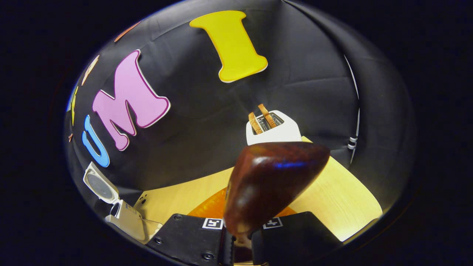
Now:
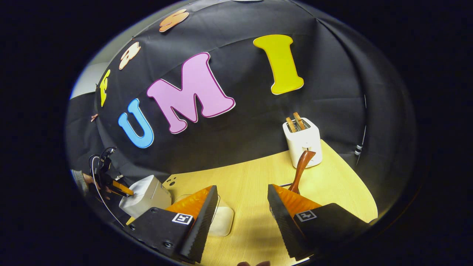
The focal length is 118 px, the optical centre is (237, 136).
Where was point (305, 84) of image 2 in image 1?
[269, 65]
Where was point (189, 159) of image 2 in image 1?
[148, 176]
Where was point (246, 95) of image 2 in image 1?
[187, 91]
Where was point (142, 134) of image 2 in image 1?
[99, 153]
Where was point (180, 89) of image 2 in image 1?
[114, 98]
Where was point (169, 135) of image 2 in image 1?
[119, 152]
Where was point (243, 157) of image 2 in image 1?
[204, 170]
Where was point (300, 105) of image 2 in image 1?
[268, 94]
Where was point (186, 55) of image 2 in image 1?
[121, 59]
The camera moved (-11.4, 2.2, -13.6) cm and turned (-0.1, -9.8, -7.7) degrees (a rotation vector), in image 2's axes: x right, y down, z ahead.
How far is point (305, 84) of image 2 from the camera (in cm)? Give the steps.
In image 1: (269, 65)
Lens distortion: too large to triangulate
Depth ≈ 41.4 cm
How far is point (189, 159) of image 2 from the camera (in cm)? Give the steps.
In image 1: (148, 176)
Lens distortion: too large to triangulate
Depth ≈ 65.5 cm
